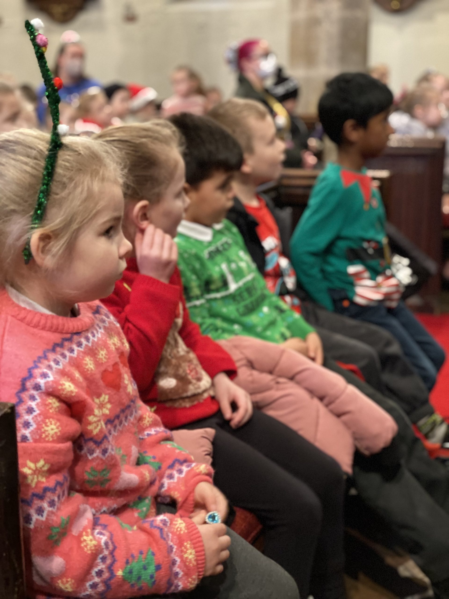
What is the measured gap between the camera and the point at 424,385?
2.62 metres

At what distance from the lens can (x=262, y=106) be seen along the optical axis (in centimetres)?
256

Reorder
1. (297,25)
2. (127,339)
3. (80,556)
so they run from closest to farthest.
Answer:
(80,556)
(127,339)
(297,25)

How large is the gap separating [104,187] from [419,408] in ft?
5.64

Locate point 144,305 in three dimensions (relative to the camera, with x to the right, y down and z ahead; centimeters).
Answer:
(-16, 1, 143)

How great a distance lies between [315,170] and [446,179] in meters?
2.82

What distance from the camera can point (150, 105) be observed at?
6.66m

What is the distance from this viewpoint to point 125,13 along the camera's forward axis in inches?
375

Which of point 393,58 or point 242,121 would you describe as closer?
point 242,121

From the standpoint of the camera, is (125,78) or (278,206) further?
(125,78)

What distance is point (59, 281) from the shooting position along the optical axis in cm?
110

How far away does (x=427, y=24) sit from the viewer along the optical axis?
1022 cm

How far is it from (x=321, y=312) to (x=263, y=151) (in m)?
0.63

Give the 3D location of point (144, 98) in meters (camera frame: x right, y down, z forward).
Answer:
(-0.74, -1.87, 6.57)

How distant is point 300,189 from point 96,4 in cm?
751

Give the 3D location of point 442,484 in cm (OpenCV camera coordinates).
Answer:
(66, 56, 212)

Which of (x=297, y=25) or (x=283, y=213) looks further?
(x=297, y=25)

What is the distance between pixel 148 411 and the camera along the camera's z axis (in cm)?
134

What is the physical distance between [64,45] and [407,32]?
584 centimetres

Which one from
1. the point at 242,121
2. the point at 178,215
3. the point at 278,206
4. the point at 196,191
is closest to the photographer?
the point at 178,215

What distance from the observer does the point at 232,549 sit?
130 centimetres

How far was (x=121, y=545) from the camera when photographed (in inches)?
42.2

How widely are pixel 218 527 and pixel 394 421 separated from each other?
2.97 ft
